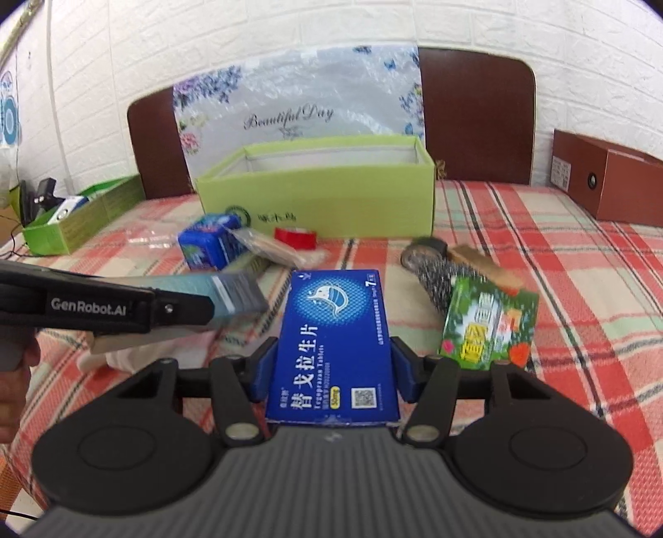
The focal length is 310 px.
[request] Range to the blue tablet box seen at (336, 344) (centimeters)? No need to be exact.
[reply] 13 cm
[request] Where along the depth axis is the green packet seen at (488, 326), counting from the camera (centimeters)? No need to be exact.
[reply] 18 cm
[request] Compute the norm of the vector from the green packet seen at (488, 326) to point (304, 281). Report lengths in centimeters. No need to be exact.
[reply] 12 cm
[request] Tell me if point (375, 318) is beyond 10 cm from the camera. (Y/N)
[reply] Y
[request] distance the blue tablet box seen at (336, 344) and point (400, 486)
Report lengths in centimeters. No need to be exact.
[reply] 9 cm
[request] Checking: how far is point (516, 316) from my camera right now (centimeters)? No need to be exact.
[reply] 17 cm
[request] Say which is more distant from the camera: point (359, 157) or point (304, 281).
[reply] point (359, 157)
[request] Find which of point (148, 126) and point (308, 41) lies farther from the camera.
[reply] point (148, 126)
